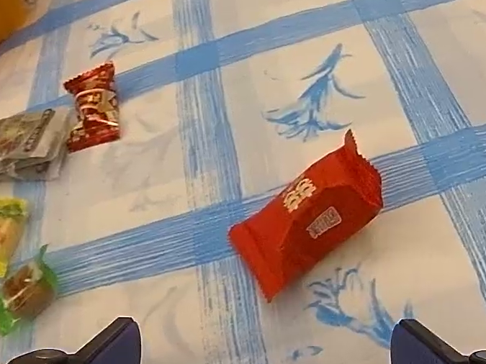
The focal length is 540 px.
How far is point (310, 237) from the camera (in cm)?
20.6
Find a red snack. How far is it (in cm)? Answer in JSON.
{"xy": [336, 196], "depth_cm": 20.1}
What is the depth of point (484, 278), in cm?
19.6
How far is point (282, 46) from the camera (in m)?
0.30
